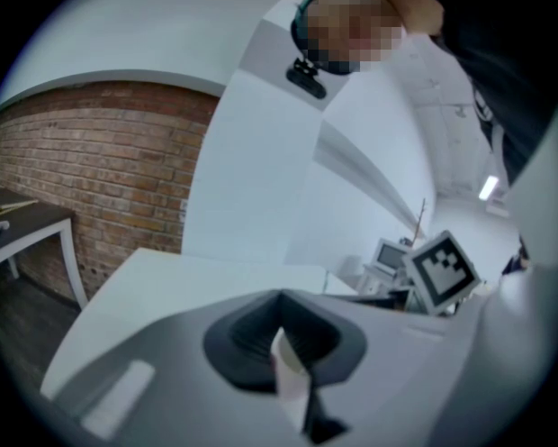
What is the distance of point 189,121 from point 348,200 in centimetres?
107.4

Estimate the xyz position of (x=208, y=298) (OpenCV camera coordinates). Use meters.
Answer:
(-0.174, 0.187, 0.288)

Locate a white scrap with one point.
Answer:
[291, 375]

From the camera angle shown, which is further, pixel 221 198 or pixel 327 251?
pixel 327 251

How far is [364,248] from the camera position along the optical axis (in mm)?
1210

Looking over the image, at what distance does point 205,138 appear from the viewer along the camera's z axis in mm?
350

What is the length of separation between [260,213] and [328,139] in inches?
23.84

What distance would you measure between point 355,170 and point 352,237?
1.782 feet

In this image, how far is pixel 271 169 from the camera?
463 millimetres

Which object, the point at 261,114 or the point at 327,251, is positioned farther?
the point at 327,251

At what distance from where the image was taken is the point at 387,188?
1.068m

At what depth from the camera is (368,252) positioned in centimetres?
128.0

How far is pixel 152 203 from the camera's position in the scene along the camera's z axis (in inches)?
17.95

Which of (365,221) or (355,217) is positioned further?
(365,221)

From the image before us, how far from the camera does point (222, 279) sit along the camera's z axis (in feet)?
1.228

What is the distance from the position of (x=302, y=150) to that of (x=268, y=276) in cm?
49.8

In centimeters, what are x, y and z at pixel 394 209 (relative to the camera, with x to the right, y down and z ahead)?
(144.2, -16.9, 138.6)

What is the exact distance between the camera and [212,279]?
0.358m
